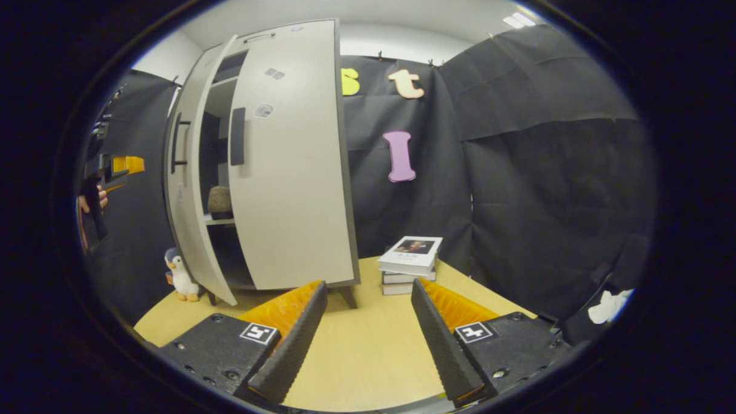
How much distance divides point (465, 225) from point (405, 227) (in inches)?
14.81

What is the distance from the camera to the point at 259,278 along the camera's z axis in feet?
1.168

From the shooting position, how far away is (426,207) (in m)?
1.026

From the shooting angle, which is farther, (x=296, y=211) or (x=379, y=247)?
(x=379, y=247)

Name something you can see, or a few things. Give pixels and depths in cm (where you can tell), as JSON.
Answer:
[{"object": "table", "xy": [364, 354]}, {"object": "shoe", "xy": [219, 200], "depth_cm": 32.7}, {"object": "toy penguin", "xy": [180, 276]}]

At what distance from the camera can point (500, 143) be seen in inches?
29.44

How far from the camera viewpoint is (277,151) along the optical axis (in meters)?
0.344

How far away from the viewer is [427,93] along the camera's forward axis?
0.936 m

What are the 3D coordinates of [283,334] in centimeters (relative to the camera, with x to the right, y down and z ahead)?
(-4.2, 7.3, 7.0)

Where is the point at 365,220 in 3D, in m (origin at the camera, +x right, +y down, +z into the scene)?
(-0.010, 0.076, 0.964)

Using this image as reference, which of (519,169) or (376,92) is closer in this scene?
(519,169)

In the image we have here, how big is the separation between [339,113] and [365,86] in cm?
73.7

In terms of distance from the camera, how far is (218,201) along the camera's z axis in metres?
0.326

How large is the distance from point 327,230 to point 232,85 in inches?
22.51

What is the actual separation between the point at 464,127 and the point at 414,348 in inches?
45.15

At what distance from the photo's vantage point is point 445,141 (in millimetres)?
973

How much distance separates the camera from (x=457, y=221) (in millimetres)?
1046

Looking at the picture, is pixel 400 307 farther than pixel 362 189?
No
